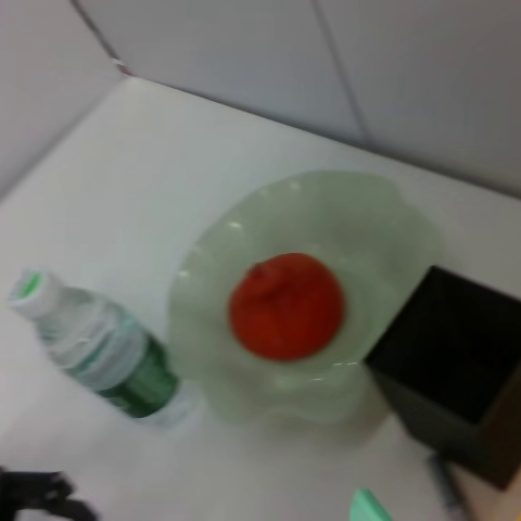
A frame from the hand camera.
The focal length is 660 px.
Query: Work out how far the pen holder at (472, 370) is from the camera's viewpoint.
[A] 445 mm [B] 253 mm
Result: [A] 445 mm
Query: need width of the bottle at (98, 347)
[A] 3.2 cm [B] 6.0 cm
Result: [B] 6.0 cm
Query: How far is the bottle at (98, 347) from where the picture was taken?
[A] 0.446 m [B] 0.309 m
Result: [A] 0.446 m
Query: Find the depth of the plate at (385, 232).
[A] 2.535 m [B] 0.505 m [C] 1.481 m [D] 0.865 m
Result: [B] 0.505 m
